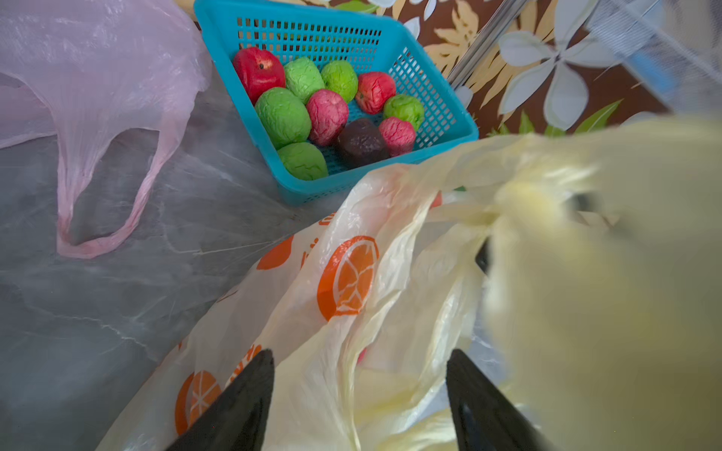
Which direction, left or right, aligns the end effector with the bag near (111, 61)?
Left.
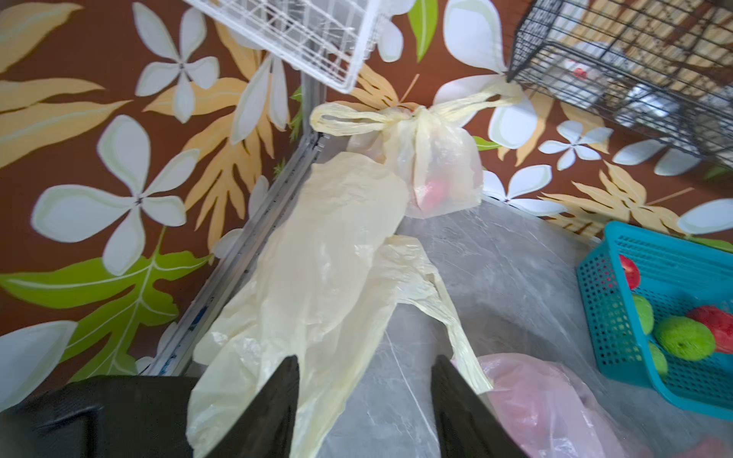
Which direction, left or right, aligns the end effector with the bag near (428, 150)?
Right.
